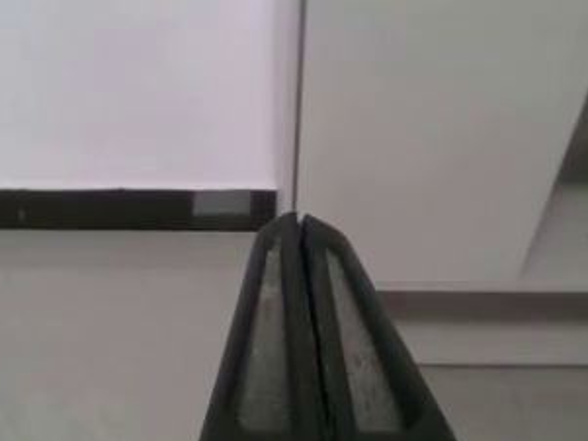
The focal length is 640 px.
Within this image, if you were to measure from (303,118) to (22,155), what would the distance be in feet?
1.639

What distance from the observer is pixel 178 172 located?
0.900 metres

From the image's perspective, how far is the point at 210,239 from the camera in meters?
0.919

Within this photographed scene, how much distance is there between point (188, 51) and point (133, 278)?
31.2cm

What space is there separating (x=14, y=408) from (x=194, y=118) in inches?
17.11

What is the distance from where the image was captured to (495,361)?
796mm

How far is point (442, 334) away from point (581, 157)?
0.309 metres

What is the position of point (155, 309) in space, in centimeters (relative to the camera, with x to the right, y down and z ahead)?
(-18.9, 11.9, 82.6)

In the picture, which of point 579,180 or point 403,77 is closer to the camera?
point 403,77

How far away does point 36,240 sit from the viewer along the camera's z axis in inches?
35.50

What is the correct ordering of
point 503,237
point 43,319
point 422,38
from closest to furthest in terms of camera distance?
point 422,38
point 503,237
point 43,319

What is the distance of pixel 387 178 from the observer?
60.5cm

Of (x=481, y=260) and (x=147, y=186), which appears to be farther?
(x=147, y=186)

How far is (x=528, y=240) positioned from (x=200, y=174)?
1.495 feet

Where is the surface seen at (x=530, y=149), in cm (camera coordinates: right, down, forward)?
(21.3, -6.4, 59.5)

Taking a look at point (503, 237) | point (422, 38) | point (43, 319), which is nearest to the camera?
point (422, 38)

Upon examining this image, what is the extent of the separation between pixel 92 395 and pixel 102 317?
11.9 centimetres

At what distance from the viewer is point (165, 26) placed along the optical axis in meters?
0.778

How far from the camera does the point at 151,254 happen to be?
2.927ft

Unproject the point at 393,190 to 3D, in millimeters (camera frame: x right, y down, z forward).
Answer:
(92, -28, 615)

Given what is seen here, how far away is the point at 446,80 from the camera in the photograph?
54.9 centimetres

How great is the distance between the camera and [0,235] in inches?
35.71

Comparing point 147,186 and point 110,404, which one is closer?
point 110,404
